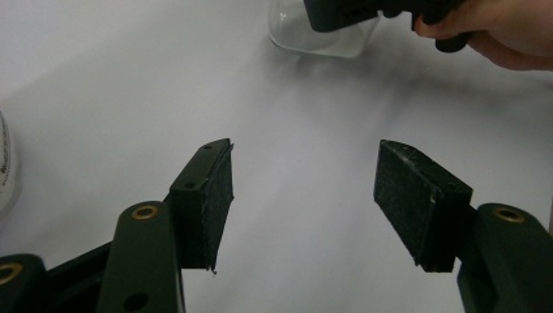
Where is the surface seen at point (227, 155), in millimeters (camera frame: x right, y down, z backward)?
(-17, 0, -97)

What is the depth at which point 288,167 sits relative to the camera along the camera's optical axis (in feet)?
0.664

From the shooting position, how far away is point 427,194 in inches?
2.94

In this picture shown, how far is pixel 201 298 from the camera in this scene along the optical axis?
158 mm

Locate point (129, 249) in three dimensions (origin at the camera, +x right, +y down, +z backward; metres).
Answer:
(-0.030, 0.019, -0.057)

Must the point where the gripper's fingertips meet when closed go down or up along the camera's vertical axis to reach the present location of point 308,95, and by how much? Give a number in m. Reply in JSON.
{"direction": "up", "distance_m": 0.052}

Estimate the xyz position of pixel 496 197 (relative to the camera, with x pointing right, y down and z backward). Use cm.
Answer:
(18.0, 3.4, -23.0)

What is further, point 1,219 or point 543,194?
point 543,194

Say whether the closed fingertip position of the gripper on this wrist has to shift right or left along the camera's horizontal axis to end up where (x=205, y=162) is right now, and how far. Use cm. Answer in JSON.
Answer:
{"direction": "left", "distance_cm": 3.2}

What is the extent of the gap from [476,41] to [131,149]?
0.269 metres

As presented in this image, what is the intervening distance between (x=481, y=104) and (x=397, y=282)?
0.197 m

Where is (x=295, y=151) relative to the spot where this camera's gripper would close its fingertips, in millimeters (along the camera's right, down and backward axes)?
(4, -5, -97)

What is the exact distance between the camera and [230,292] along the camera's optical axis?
16.2 cm

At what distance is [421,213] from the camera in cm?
7.7

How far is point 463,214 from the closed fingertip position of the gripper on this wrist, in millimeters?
56

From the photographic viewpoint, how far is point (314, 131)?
220 millimetres

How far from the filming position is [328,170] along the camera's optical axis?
0.208 metres

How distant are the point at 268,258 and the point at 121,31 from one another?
0.204m

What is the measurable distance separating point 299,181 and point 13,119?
7.39 inches

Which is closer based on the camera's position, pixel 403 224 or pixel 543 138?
pixel 403 224

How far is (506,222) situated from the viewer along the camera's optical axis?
2.56 inches

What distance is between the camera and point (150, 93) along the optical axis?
0.204 meters

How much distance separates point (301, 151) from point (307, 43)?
10.0 cm

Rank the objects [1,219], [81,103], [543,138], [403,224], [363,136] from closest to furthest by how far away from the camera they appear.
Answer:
[403,224] → [1,219] → [81,103] → [363,136] → [543,138]

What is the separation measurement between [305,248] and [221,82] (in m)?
0.137

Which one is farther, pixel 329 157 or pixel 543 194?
pixel 543 194

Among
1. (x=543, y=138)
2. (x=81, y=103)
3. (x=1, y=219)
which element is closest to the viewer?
(x=1, y=219)
